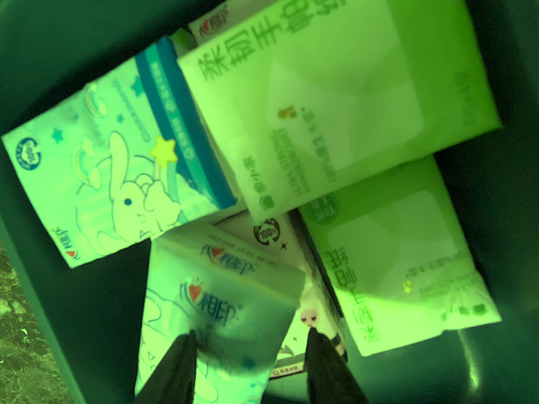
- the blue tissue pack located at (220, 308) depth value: 9.0 cm
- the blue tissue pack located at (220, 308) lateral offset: 0.9 cm to the left
